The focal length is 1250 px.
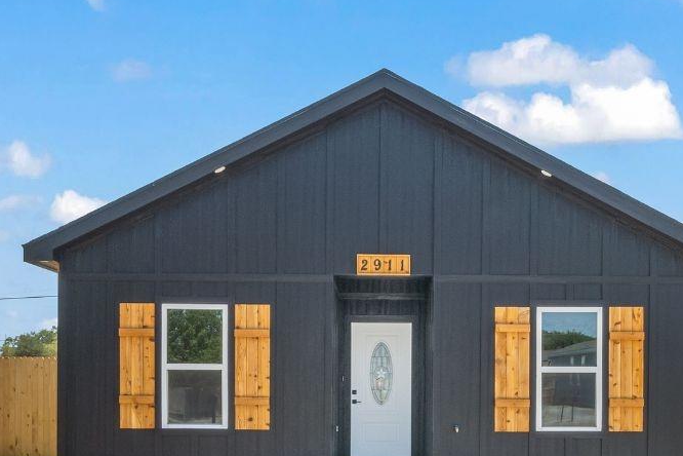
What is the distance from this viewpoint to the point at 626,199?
15.5 meters

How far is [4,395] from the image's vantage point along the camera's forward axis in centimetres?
2128

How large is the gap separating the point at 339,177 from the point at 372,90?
116 cm

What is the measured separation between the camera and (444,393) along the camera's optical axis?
15661 millimetres

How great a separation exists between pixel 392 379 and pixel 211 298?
3.13 meters

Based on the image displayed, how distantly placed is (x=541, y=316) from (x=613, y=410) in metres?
1.49

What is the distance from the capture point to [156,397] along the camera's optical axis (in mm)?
15762

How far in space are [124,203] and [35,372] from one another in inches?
260

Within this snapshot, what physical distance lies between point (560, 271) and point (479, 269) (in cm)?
104

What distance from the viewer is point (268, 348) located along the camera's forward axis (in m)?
15.7

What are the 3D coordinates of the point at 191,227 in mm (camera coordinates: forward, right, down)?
(15882, -1891, -4)

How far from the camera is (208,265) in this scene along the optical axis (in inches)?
623

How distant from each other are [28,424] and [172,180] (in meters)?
7.50

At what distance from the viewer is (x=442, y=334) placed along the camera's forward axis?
51.5 ft

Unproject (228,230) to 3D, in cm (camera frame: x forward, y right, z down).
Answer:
(1584, -142, 3)

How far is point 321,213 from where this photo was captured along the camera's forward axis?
51.9 feet

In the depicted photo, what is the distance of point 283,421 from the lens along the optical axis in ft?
51.4

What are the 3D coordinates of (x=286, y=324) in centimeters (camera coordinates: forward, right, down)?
(1573, -69, 121)
